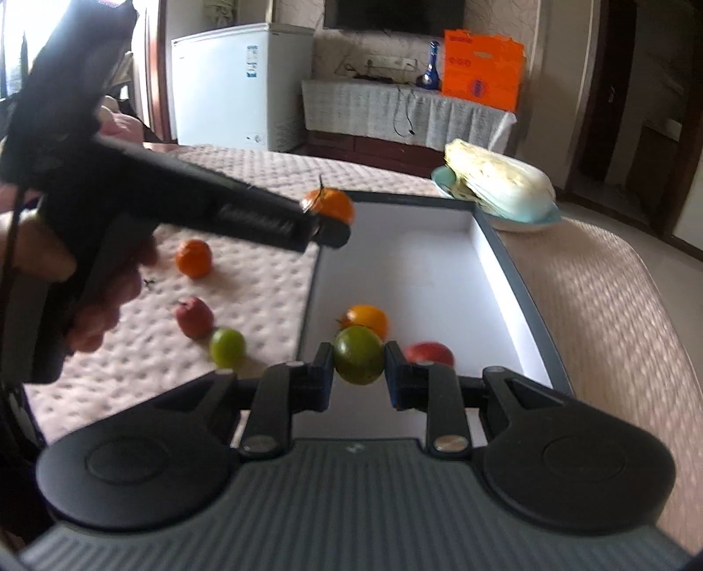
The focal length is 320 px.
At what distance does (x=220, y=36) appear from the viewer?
1441mm

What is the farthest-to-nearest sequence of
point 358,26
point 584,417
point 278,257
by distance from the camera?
point 358,26 → point 278,257 → point 584,417

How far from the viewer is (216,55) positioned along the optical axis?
1521 millimetres

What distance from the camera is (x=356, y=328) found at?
0.142 m

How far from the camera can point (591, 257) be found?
38.0 cm

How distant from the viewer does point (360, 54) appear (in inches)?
73.49

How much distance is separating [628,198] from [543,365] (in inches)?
125.75

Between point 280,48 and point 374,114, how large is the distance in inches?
27.34

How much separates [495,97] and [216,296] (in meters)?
1.658

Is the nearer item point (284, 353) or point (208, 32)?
point (284, 353)

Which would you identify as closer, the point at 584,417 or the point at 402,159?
the point at 584,417

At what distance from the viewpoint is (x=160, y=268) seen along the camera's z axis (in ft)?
0.991

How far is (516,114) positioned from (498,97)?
0.417 meters

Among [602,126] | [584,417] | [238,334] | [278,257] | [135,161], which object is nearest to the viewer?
[584,417]

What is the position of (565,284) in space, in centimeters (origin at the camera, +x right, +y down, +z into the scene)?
(24.3, 1.8, 32.4)

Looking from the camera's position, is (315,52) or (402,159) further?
(315,52)

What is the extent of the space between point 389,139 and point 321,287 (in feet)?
5.393

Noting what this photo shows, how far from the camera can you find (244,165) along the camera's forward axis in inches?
21.78

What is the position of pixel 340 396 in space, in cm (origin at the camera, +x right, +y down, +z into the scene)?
(-1.1, 8.5, 20.7)

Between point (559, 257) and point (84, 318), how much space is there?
47.3 centimetres

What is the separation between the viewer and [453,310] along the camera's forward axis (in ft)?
0.924

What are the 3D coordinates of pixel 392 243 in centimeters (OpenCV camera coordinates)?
(4.0, -2.8, 36.2)

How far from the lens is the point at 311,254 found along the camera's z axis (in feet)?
1.112
